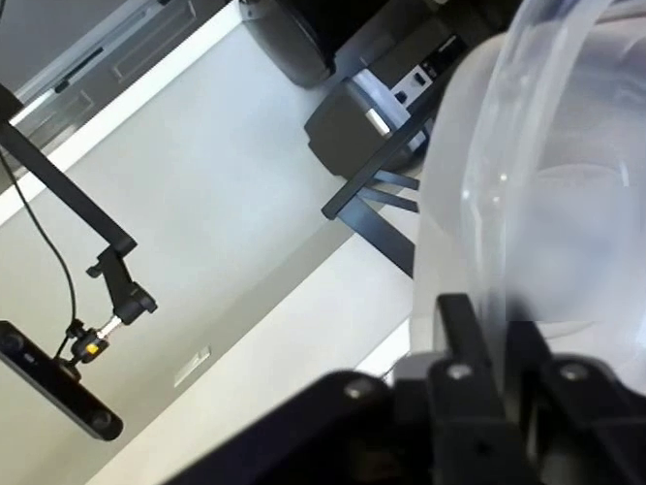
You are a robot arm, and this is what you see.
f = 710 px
the spot at pixel (164, 289) range from camera (m) ... 2.17
range the spot at pixel (280, 282) to the spot at pixel (78, 265) (m) ... 0.60
farther one between the spot at pixel (280, 282) and the spot at pixel (630, 198) ... spot at pixel (280, 282)
